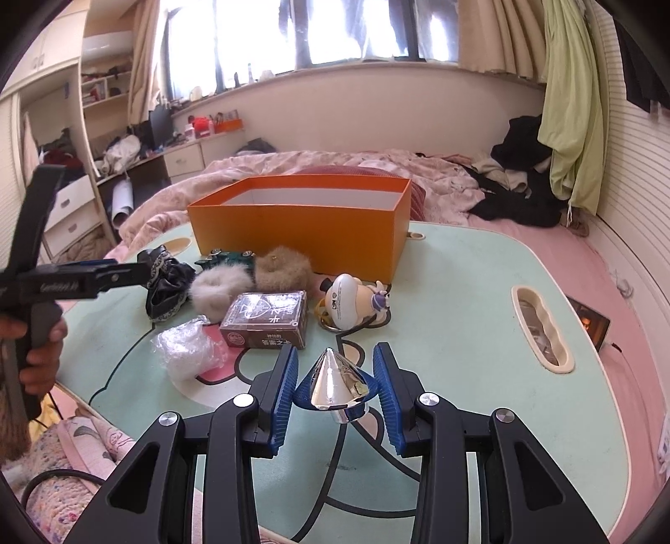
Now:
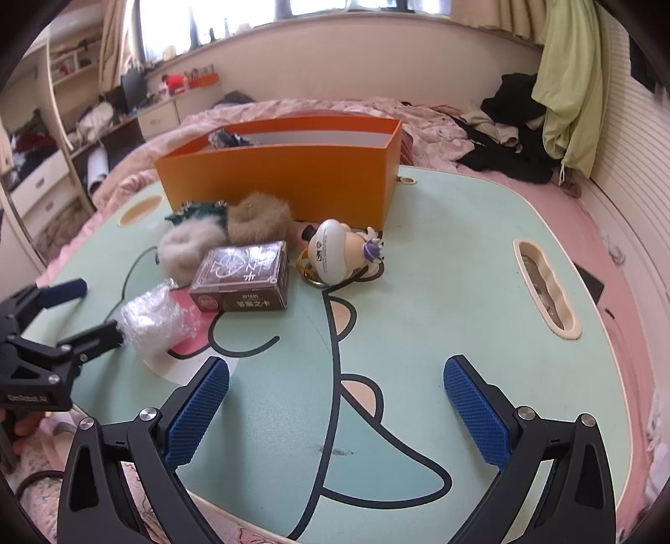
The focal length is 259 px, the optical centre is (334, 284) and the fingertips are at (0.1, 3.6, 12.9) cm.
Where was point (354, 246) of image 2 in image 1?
[365, 297]
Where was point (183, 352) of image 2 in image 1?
[210, 379]
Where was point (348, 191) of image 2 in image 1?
[362, 248]
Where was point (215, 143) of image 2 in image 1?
[242, 196]
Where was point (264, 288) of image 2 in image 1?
[286, 329]
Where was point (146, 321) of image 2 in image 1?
[180, 348]
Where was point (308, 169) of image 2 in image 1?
[328, 228]
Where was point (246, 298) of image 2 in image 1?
[270, 338]
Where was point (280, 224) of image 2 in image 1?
[302, 276]
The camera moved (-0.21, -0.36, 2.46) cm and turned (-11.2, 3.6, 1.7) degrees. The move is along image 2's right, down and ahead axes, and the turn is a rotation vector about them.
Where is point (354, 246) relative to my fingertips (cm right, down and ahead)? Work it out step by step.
Match in image 1: (365, 297)
Lens distortion: small
Corrected for the turn = (365, 297) rotated by (11.2, -3.6, -1.7) degrees = (348, 245)
Parallax in x = 348 − 354 = -6 px, too small to triangulate
Depth by eye ≈ 13.9 cm
Right of the camera = (x − centre x) × depth ÷ focal length = (354 − 334) × 13.9 ÷ 259 = 1.1 cm
Down from the camera = (y − centre y) × depth ÷ focal length = (246 − 284) × 13.9 ÷ 259 = -2.0 cm
From the fingertips = (right, down, depth) − fingertips = (1.1, -2.0, 13.9) − (0.1, 3.6, 12.9) = (1.0, -5.6, 1.0) cm
Would the fingertips close on that exact spot? no
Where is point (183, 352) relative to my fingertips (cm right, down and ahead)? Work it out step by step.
Match in image 1: (210, 379)
Lens distortion: too large to triangulate
Depth by eye ≈ 12.6 cm
Right of the camera ≈ -8.7 cm
Down from the camera ≈ 3.9 cm
From the fingertips = (right, down, depth) − fingertips = (-8.7, 3.9, 12.6) − (0.1, 3.6, 12.9) = (-8.8, 0.3, -0.3) cm
Would the fingertips close on that exact spot? no
